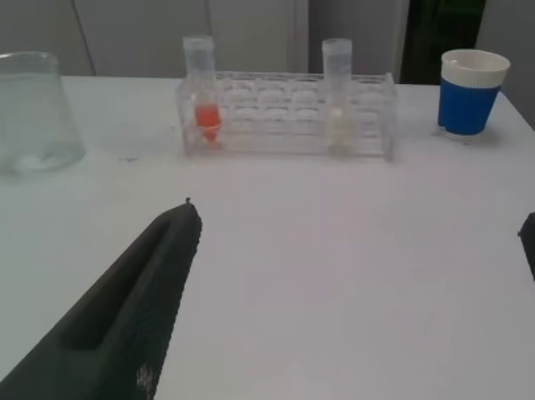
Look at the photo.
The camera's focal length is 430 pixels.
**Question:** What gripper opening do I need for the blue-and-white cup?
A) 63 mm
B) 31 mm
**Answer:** A

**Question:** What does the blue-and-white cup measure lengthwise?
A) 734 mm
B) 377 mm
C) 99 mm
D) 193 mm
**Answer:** C

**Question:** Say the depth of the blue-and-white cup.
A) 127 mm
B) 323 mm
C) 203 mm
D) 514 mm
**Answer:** D

